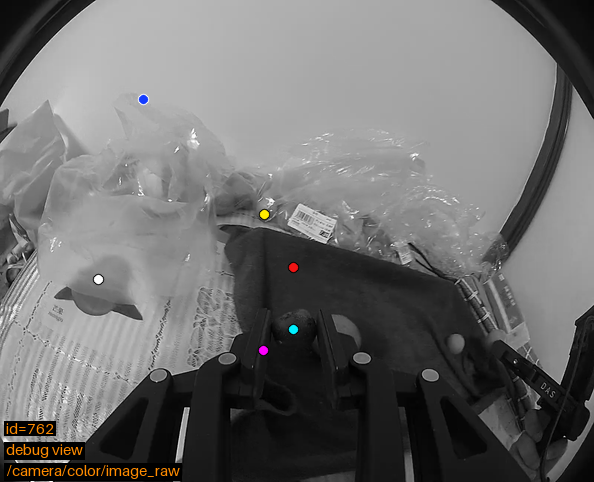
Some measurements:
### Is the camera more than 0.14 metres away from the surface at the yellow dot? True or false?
True.

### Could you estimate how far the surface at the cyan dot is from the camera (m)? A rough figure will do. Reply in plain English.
Estimated at 0.11 metres.

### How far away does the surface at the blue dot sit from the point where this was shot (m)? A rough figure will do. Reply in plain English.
About 0.24 metres.

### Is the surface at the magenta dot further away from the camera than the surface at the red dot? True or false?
False.

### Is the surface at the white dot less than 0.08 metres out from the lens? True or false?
False.

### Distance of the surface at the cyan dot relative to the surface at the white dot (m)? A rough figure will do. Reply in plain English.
0.17 metres or so.

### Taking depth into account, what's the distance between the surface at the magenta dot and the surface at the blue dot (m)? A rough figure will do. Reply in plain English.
Close to 0.40 metres.

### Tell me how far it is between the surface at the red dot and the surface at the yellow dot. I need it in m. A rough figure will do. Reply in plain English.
0.11 metres

